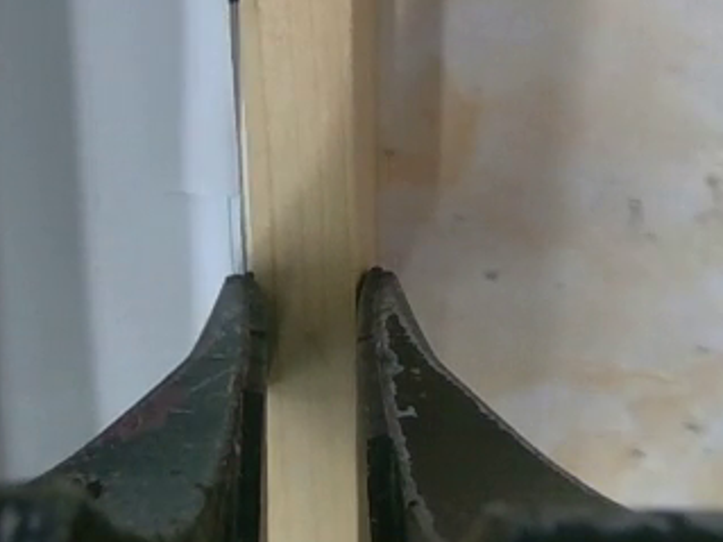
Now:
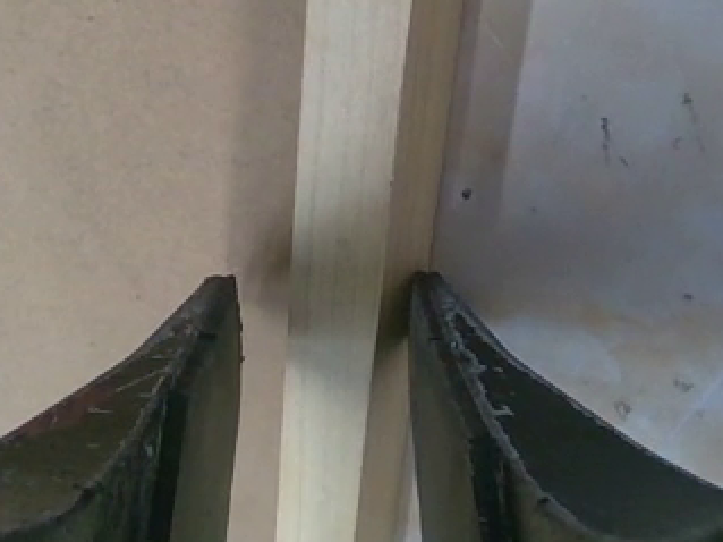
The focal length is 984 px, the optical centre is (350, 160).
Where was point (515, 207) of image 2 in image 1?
[540, 285]
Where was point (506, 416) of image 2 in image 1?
on the gripper
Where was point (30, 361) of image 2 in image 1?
out of view
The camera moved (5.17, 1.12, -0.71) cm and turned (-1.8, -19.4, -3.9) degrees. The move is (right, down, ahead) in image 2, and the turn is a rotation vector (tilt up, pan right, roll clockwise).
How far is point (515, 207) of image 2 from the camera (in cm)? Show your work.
In image 1: (540, 285)
Lens distortion: small
Corrected for the turn = (540, 285) rotated by (1.8, 19.4, 3.9) degrees = (914, 295)
Parallax in x = 914 - 515 = 399 px
Pixels from centre = 914 - 350 = 564 px
Depth = (focal length * move right - pixels from centre * move ahead) / parallax = (984 * 5.17 - 564 * (-0.71)) / 399 = (5087.28 - (-400.44)) / 399 = 5487.72 / 399 = 13.8 cm
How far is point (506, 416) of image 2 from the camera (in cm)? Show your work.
In image 1: it moves with the camera, so can't triangulate
Depth by eye: about 9.1 cm
